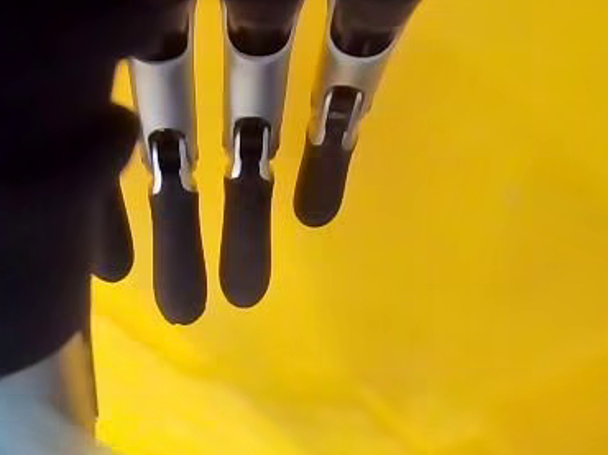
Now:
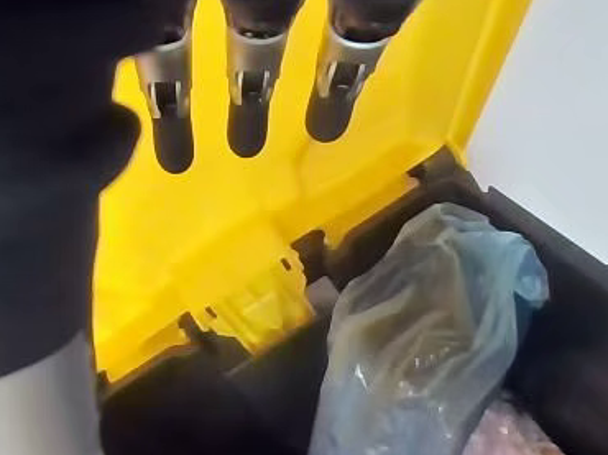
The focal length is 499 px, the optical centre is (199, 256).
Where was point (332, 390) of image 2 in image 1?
out of view
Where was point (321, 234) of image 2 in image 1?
out of view
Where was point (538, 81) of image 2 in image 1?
out of view
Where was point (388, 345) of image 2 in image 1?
out of view
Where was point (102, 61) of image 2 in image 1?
on the gripper
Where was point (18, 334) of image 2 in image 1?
on the gripper
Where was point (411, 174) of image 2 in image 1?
out of view
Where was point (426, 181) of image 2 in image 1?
out of view
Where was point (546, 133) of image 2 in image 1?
out of view
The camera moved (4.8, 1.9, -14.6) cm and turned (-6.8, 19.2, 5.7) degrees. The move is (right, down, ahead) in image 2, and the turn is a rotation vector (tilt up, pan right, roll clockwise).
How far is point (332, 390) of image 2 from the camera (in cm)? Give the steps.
Match in image 1: out of view, so can't triangulate
Estimated depth ≈ 31.5 cm
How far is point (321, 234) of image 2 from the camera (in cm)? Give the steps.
Match in image 1: out of view, so can't triangulate
Estimated depth ≈ 37.6 cm
